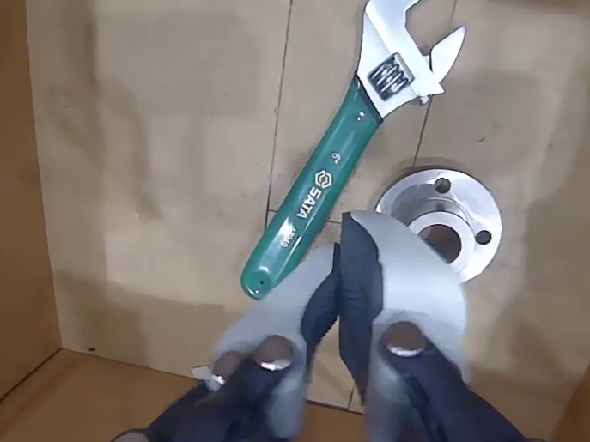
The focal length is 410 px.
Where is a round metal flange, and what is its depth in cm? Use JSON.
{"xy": [443, 219], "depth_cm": 16.5}
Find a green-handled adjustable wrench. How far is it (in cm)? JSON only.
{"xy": [344, 152], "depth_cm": 17.4}
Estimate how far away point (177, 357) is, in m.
0.239
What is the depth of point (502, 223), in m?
0.179
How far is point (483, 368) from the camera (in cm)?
21.7
